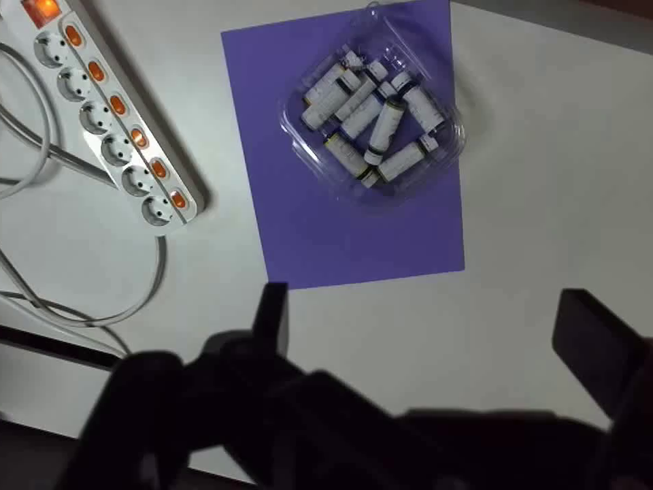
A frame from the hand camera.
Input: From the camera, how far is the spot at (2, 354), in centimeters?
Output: 74.7
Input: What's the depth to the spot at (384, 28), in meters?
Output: 0.559
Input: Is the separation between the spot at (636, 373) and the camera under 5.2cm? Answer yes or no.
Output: no
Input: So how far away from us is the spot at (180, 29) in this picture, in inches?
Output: 22.8
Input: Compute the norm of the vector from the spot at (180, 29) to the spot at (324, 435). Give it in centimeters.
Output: 59.3
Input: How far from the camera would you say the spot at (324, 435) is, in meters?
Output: 0.083
